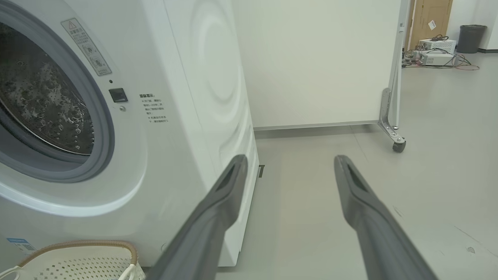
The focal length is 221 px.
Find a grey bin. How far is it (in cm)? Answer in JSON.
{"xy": [469, 38], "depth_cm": 242.9}
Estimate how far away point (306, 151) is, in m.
1.08
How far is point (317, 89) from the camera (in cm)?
102.1
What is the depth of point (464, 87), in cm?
162.8
